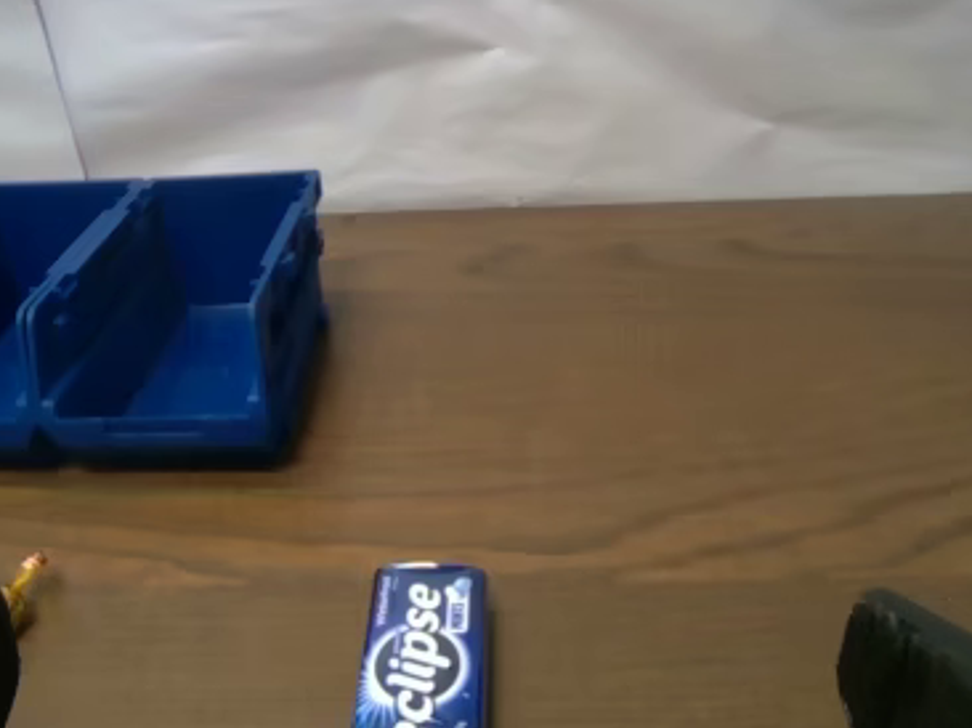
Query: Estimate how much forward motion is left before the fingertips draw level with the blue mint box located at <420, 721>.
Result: around 90 mm
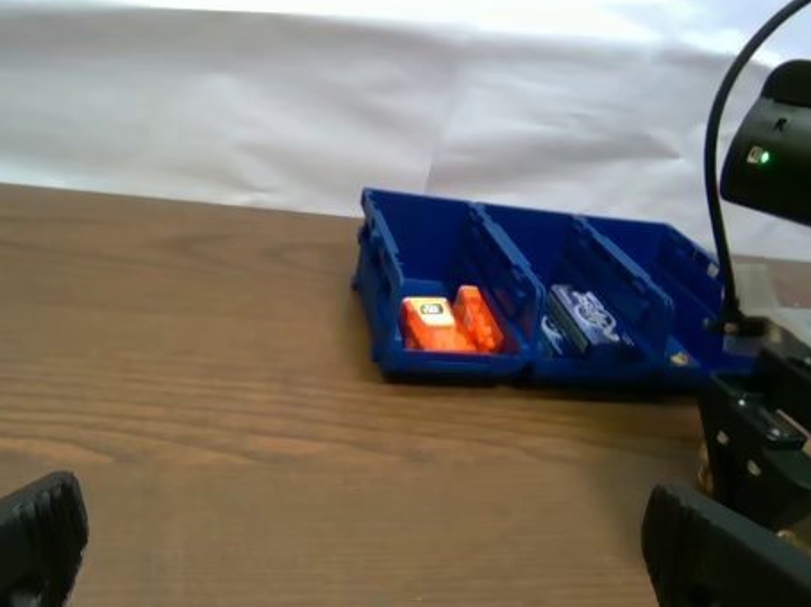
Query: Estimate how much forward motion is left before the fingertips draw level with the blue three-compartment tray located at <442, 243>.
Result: around 415 mm
